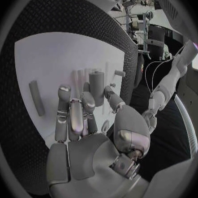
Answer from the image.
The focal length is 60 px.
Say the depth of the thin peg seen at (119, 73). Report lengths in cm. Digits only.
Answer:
21.3
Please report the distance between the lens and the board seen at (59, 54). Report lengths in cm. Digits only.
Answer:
8.6
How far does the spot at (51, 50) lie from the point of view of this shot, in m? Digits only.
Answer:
0.072
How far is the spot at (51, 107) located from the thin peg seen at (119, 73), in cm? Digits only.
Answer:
23.0
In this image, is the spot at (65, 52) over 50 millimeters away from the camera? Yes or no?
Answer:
Yes.
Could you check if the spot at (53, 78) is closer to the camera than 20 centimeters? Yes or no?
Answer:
Yes.
